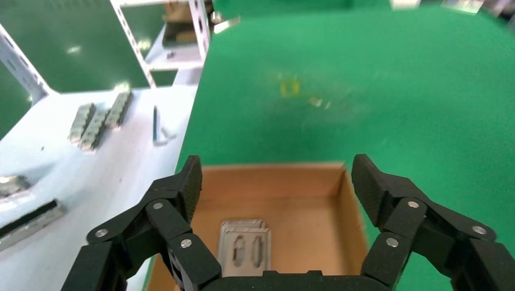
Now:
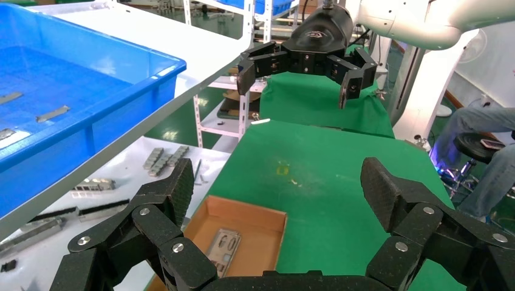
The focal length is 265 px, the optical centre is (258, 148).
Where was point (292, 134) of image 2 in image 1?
[282, 32]
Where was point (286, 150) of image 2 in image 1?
[284, 56]
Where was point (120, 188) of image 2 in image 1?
[40, 184]
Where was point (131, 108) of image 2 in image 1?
out of view
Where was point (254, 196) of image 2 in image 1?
[261, 143]
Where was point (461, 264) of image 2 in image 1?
on the gripper
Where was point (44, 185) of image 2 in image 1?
out of view
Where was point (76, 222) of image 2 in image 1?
out of view
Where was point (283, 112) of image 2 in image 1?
[249, 15]
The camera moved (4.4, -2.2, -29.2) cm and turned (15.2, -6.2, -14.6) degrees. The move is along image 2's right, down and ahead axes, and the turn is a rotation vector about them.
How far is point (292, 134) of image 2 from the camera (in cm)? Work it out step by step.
In image 1: (282, 32)
Lens distortion: small
Without the rotation = (282, 32) rotated by (-15.2, 6.2, 14.6) degrees = (327, 119)
Shift in x = 327 − 292 = 35 px
Pixels from centre = 327 − 258 = 69 px
Depth = (focal length × move right − pixels from centre × move ahead) / shift = (265 × 4.4 − 69 × (-29.2)) / 35 = (1166 − (-2014.8)) / 35 = 3180.8 / 35 = 90.9 cm
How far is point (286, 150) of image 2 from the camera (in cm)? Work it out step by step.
In image 1: (284, 56)
Lens distortion: small
Without the rotation = (284, 56) rotated by (-15.2, 6.2, 14.6) degrees = (324, 141)
Shift in x = 324 − 286 = 38 px
Pixels from centre = 324 − 258 = 66 px
Depth = (focal length × move right − pixels from centre × move ahead) / shift = (265 × 4.4 − 66 × (-29.2)) / 38 = (1166 − (-1927.2)) / 38 = 3093.2 / 38 = 81.4 cm
